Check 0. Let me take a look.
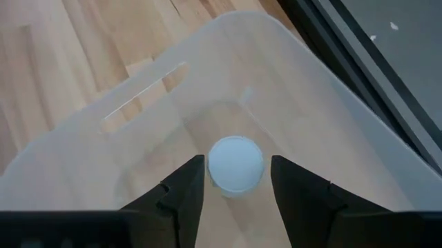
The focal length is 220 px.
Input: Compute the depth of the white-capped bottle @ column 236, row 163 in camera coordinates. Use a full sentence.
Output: The picture puts the white-capped bottle @ column 236, row 163 at a depth of 0.105 m.
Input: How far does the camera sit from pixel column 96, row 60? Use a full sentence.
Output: The distance between the camera and pixel column 96, row 60 comes out to 0.184 m.
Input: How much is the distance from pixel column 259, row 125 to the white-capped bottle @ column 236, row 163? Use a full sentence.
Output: Between pixel column 259, row 125 and the white-capped bottle @ column 236, row 163, the distance is 0.083 m.
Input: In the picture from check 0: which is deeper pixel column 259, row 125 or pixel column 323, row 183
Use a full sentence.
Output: Of the pair pixel column 259, row 125 and pixel column 323, row 183, the one farther out is pixel column 259, row 125.
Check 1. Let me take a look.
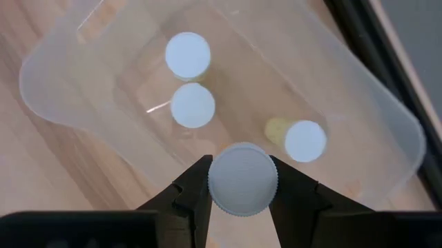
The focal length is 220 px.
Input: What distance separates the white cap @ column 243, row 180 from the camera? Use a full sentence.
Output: The z-distance from the camera to the white cap @ column 243, row 180 is 0.080 m.
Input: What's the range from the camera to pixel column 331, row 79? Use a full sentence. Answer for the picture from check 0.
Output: By my estimate, pixel column 331, row 79 is 0.199 m from the camera.
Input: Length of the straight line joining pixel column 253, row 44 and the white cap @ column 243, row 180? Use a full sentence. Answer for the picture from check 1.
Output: The direct distance between pixel column 253, row 44 and the white cap @ column 243, row 180 works out to 0.149 m.
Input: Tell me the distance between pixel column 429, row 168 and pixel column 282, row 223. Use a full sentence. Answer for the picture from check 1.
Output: distance from pixel column 429, row 168 to pixel column 282, row 223 is roughly 0.202 m
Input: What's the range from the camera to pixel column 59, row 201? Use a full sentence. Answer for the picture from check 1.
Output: The range from the camera to pixel column 59, row 201 is 0.209 m.
